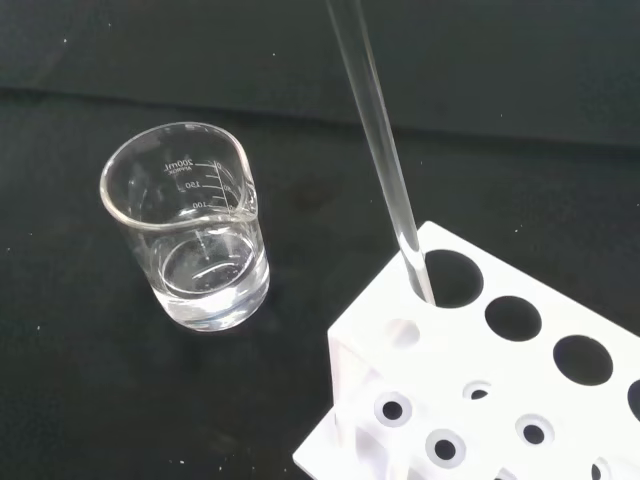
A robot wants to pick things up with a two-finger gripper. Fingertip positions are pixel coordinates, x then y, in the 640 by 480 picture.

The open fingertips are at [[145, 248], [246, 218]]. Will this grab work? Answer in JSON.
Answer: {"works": false, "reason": "too_narrow"}

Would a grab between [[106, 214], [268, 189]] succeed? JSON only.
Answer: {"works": true}

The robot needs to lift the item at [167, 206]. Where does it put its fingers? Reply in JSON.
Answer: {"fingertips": [[97, 241], [273, 184]]}

